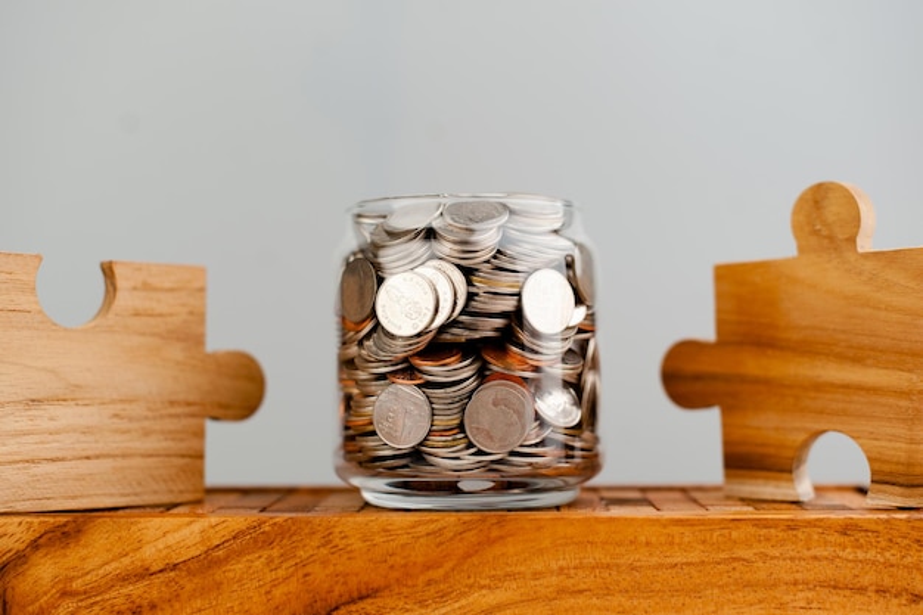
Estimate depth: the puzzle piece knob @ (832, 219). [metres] 0.592
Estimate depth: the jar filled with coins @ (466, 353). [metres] 0.556
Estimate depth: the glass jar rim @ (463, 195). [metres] 0.571
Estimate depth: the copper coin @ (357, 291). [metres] 0.574
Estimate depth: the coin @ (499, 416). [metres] 0.552
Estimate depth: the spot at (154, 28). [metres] 0.777
